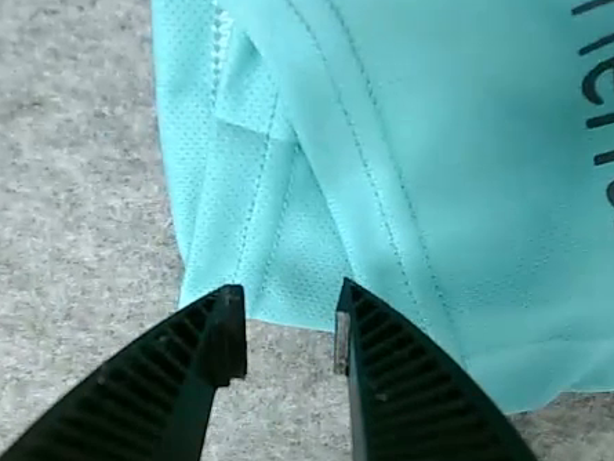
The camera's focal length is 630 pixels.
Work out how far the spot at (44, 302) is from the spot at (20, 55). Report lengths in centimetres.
Approximately 7.2 cm
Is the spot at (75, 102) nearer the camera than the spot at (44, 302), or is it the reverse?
The spot at (75, 102)
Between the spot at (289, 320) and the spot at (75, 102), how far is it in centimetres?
Approximately 7.8 cm
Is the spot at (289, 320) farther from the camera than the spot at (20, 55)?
Yes
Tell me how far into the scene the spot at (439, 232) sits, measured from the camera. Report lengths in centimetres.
Approximately 15.3 cm
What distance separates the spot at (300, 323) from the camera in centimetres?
Approximately 17.1 cm
